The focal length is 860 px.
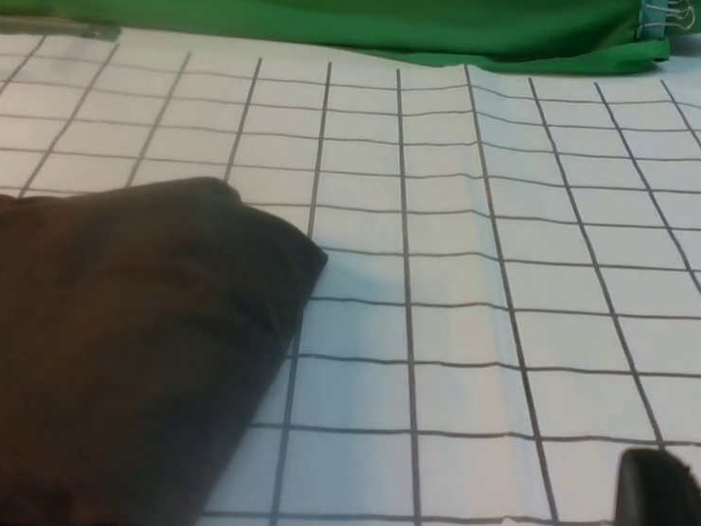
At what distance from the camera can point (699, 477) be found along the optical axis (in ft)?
1.01

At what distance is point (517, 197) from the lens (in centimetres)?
48.3

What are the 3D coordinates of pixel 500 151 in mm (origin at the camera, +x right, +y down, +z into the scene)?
(93, -70, 533)

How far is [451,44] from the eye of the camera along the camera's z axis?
2.135 ft

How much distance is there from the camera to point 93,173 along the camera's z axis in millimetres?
486

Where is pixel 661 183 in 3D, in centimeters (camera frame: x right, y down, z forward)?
(18.6, -4.8, 50.3)

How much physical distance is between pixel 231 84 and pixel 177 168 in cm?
12.2

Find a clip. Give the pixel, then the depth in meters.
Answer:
[665, 16], 0.643 meters

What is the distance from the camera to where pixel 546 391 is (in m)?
0.35

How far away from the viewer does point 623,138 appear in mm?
554

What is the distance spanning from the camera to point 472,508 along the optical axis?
296 millimetres

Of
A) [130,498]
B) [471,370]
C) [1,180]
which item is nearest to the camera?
[130,498]

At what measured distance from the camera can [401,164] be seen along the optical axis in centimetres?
51.2

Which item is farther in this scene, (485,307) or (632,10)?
(632,10)

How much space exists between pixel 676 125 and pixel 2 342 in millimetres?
450

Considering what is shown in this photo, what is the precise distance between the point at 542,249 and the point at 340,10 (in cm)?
29.5

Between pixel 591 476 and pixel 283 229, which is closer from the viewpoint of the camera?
pixel 591 476

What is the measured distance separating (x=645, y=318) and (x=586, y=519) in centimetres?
12.9
